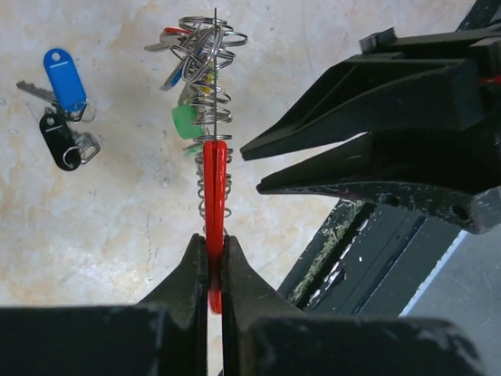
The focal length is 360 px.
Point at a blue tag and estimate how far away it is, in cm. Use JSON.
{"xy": [59, 63], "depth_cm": 27.4}
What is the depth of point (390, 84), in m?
0.142
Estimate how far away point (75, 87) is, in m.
0.280
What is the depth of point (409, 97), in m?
0.137
